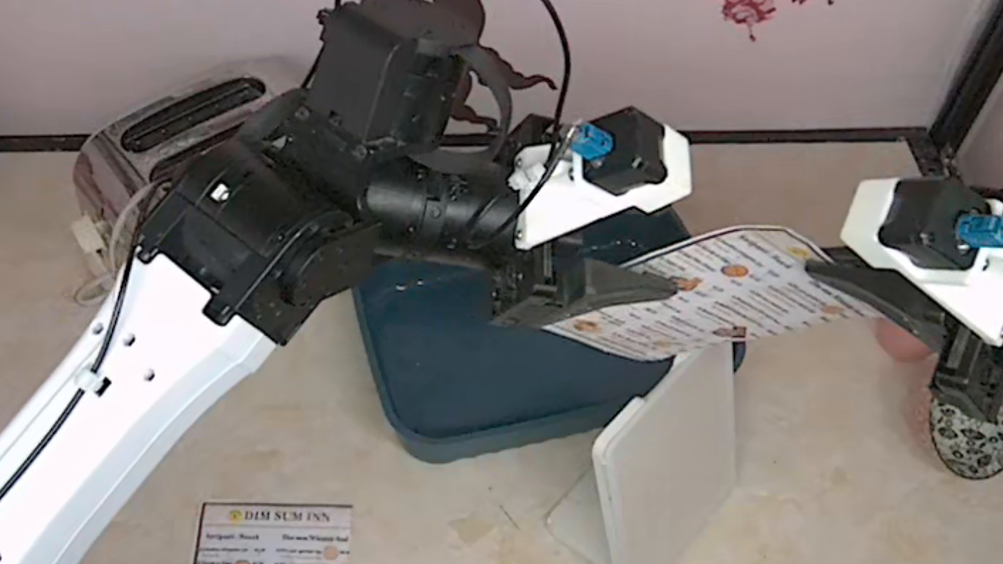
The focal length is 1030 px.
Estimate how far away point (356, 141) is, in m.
0.46
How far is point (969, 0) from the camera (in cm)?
116.1
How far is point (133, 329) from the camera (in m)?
0.43
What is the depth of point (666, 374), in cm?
79.9
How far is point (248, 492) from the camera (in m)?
0.96
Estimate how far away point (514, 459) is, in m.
0.96
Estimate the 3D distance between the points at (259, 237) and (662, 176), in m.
0.18
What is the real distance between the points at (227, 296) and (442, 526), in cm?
55.8
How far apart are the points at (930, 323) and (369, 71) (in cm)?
28.2
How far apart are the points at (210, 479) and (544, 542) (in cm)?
31.8
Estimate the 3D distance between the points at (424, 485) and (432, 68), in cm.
57.2
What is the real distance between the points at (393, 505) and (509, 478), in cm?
11.4
